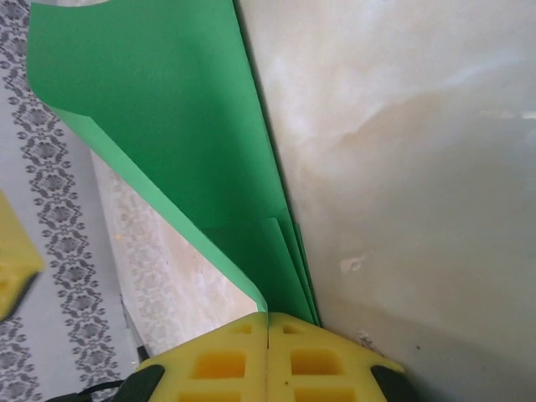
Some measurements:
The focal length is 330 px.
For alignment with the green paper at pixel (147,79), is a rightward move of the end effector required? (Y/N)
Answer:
N
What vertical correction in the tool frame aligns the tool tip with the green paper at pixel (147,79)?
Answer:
up by 0.064 m
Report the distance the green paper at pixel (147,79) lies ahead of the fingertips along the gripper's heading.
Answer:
0.027 m
